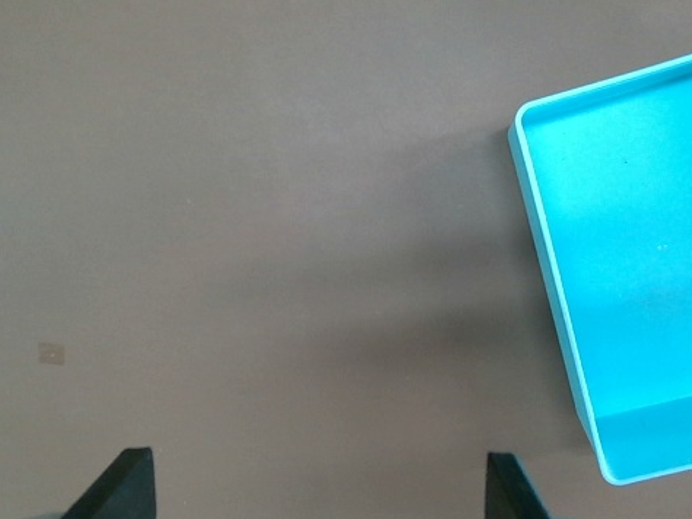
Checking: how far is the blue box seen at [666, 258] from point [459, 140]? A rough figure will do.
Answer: 0.22 m.
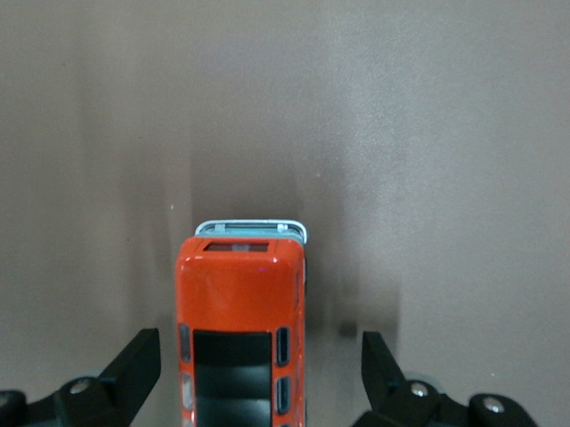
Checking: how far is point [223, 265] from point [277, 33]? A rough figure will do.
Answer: 0.11 m.
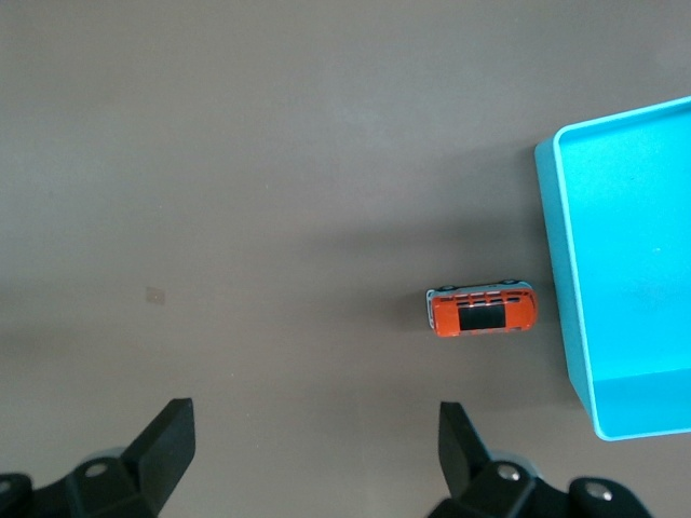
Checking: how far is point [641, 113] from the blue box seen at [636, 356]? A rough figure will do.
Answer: 0.30 m.
